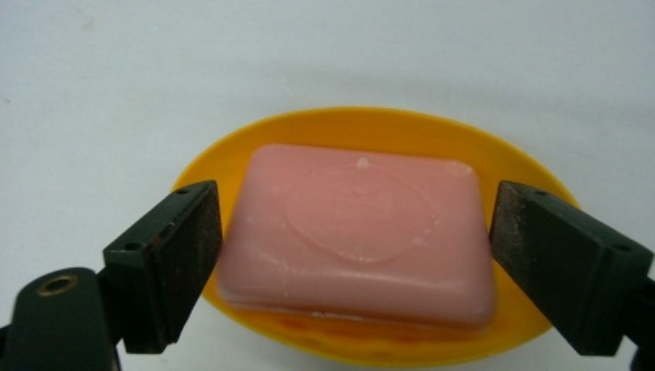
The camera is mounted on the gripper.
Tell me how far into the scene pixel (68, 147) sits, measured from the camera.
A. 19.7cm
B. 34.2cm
A. 19.7cm

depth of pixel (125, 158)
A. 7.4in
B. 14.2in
A. 7.4in

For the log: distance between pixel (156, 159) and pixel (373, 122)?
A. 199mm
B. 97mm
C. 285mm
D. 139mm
D. 139mm

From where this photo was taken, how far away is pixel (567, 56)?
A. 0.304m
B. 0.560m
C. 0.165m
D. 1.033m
C. 0.165m

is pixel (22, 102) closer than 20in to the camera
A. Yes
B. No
A. Yes

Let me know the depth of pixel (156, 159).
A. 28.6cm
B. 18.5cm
B. 18.5cm

